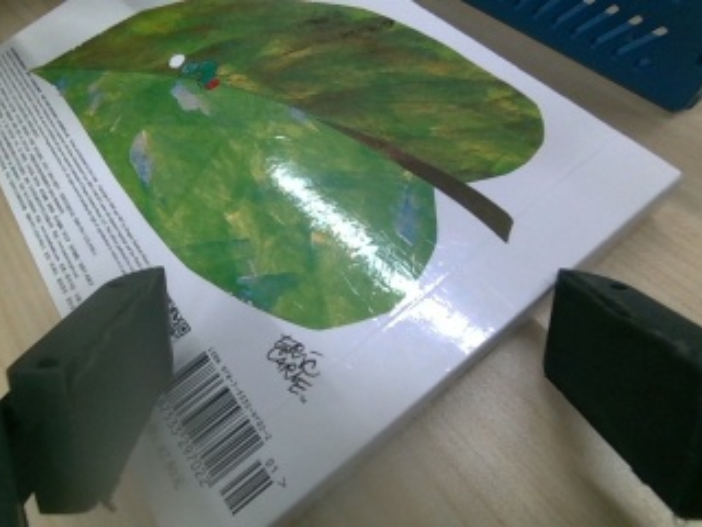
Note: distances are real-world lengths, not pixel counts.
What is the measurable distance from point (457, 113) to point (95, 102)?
0.341 ft

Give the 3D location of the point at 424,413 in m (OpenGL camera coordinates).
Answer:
(0.016, -0.033, -0.106)

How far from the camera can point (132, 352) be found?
70mm

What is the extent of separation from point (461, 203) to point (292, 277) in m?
0.04

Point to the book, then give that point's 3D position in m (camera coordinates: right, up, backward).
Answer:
(290, 165), at (-0.013, 0.022, -0.105)

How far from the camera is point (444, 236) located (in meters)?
0.10

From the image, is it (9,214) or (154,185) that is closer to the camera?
(154,185)

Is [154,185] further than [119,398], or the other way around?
[154,185]

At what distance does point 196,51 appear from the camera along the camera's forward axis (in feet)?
0.45

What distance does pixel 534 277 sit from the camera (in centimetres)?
9.1

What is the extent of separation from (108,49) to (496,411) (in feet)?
0.52

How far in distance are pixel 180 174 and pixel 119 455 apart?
66 millimetres

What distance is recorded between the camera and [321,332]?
0.294 feet

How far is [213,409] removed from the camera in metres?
0.09

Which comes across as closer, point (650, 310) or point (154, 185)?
point (650, 310)

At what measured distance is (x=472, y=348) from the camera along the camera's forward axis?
0.285ft

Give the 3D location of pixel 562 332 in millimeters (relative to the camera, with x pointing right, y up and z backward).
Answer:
(36, -12, -85)

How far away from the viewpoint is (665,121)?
132 millimetres
